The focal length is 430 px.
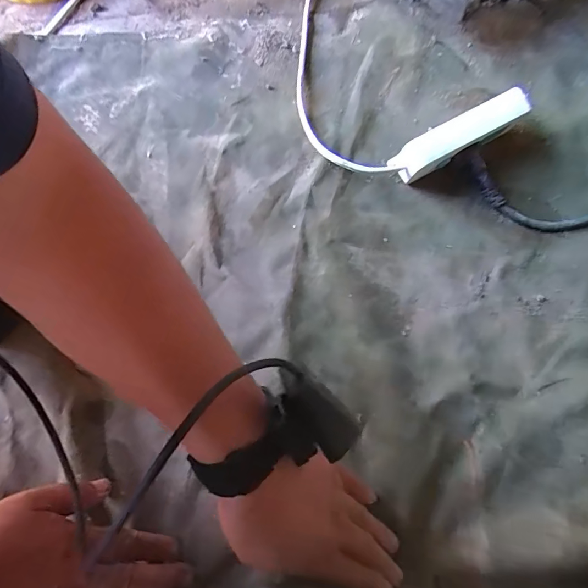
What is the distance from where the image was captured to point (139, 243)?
0.809 ft

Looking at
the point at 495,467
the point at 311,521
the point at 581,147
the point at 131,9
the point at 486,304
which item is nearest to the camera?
the point at 311,521

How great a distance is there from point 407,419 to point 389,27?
46.5 cm

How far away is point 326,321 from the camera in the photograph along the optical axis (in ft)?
1.38

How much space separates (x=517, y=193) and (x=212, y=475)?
41.3cm

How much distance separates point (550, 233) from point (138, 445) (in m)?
0.45

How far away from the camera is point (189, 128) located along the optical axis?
483 mm

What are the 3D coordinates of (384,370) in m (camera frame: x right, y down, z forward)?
(0.085, 0.071, 0.404)

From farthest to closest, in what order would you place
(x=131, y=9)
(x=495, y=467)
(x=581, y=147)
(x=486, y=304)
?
(x=131, y=9), (x=581, y=147), (x=486, y=304), (x=495, y=467)

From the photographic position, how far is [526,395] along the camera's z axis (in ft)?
1.32

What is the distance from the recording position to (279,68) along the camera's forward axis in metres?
0.51

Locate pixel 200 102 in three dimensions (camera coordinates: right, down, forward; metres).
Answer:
(-0.106, -0.218, 0.490)

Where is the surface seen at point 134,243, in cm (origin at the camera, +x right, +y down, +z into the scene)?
(-9.0, -2.9, 24.5)

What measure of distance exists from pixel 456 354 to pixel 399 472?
120mm

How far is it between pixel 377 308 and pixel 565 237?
0.21 m

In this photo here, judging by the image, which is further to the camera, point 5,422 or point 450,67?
point 450,67

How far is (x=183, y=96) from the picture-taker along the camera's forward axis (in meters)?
0.49

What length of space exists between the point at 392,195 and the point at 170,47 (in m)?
0.32

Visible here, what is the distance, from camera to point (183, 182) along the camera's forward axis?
1.522 ft

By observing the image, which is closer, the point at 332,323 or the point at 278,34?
the point at 332,323

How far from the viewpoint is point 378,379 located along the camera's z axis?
0.40 meters

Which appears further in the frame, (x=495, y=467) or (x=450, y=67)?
(x=450, y=67)

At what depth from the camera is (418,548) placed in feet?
1.19
